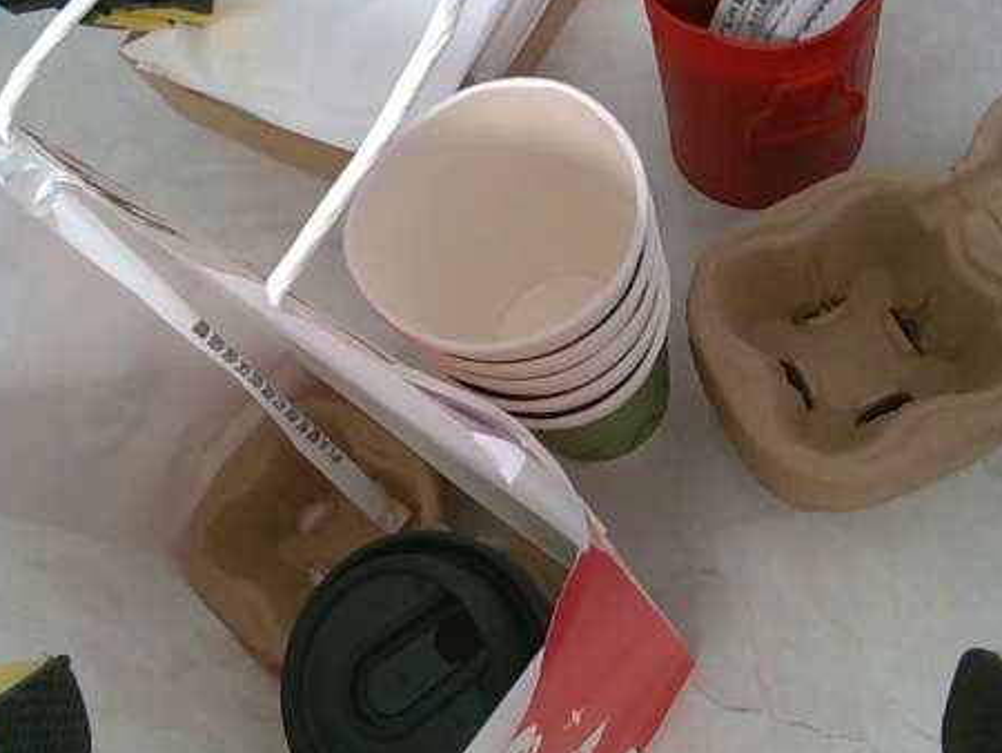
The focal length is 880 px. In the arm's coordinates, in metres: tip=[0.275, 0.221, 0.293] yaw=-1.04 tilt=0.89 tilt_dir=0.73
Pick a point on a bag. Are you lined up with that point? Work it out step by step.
Bag: at (1, 348)
Where the gripper would land, going straight down: (687, 733)
Offset right in the image ≈ -0.186 m
Offset up in the image ≈ 0.110 m
Image right, in the arm's axes = (cos(yaw), sin(yaw)) = (cos(-1.04), sin(-1.04)) = (0.506, -0.862)
Image up, in the arm's axes = (-sin(yaw), cos(yaw)) = (0.862, 0.506)
Move = offset right × image right + offset up × image up = -0.186 × (0.506, -0.862) + 0.110 × (0.862, 0.506) = (0.001, 0.216) m
Target = tip + move = (0.275, 0.221) + (0.001, 0.216) = (0.276, 0.437) m
Length of the move = √(0.001² + 0.216²) = 0.216 m
Lined up (within 0.02 m)? 0.216 ≥ 0.02, so no
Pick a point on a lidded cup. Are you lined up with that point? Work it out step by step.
Lidded cup: at (410, 671)
Where the gripper would land, going straight down: (687, 733)
Offset right in the image ≈ -0.068 m
Offset up in the image ≈ 0.016 m
Image right, in the arm's axes = (cos(yaw), sin(yaw)) = (cos(-1.04), sin(-1.04)) = (0.506, -0.862)
Image up, in the arm's axes = (-sin(yaw), cos(yaw)) = (0.862, 0.506)
Move = offset right × image right + offset up × image up = -0.068 × (0.506, -0.862) + 0.016 × (0.862, 0.506) = (-0.021, 0.067) m
Target = tip + move = (0.275, 0.221) + (-0.021, 0.067) = (0.254, 0.288) m
Length of the move = √((-0.021)² + 0.067²) = 0.070 m
Lined up (within 0.02 m)? 0.070 ≥ 0.02, so no
